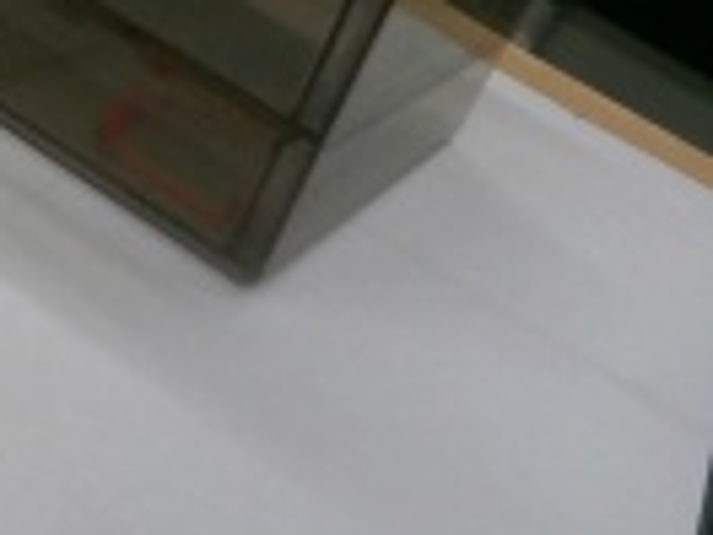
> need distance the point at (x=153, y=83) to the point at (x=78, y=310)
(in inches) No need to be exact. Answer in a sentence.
I'd say 2 inches.
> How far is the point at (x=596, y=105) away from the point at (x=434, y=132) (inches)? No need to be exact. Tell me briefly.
Straight line: 7 inches.
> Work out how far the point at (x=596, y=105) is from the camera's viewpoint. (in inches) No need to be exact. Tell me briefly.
20 inches or so.
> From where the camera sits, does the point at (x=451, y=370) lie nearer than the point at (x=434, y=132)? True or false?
True.
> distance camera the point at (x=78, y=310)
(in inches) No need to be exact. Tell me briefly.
Around 9 inches.
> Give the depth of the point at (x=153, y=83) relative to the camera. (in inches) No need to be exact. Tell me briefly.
10 inches, roughly.
